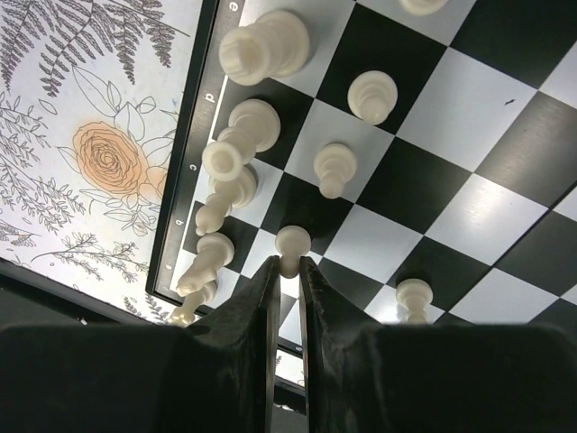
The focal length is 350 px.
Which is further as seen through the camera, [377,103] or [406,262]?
[406,262]

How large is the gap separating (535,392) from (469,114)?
0.108 m

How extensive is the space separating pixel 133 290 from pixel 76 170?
8.5 cm

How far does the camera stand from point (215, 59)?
0.124 m

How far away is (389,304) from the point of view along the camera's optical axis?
169 mm

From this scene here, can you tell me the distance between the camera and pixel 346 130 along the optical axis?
128 millimetres

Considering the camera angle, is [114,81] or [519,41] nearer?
[519,41]

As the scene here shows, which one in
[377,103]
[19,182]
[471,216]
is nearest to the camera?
[377,103]

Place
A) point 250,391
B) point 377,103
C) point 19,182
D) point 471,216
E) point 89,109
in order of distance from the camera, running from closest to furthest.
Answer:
1. point 250,391
2. point 377,103
3. point 471,216
4. point 89,109
5. point 19,182

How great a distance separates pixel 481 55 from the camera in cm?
10.7

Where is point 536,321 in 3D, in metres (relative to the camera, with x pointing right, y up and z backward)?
(0.110, -0.045, -0.157)

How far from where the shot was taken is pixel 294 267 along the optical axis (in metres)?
0.147

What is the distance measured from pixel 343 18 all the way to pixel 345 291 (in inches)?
4.54

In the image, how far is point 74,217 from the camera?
0.668 feet

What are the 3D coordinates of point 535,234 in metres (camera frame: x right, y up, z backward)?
(0.094, -0.005, -0.135)

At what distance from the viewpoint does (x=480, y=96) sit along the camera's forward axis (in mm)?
113

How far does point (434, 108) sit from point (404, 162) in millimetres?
21

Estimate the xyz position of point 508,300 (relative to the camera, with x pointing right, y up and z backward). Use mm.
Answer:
(95, -35, -154)

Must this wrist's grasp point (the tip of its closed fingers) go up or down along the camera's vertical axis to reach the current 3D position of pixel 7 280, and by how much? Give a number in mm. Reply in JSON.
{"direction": "down", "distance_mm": 25}

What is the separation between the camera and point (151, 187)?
0.593 feet

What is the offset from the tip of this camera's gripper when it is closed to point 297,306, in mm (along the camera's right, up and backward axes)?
(5, -25, -34)

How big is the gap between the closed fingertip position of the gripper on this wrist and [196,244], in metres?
0.051

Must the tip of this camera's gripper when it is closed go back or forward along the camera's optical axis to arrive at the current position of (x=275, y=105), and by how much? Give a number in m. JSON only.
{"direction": "back", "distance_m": 0.021}

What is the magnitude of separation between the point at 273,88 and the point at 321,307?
3.09 inches

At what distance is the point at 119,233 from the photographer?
20.3cm

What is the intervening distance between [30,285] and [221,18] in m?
0.243
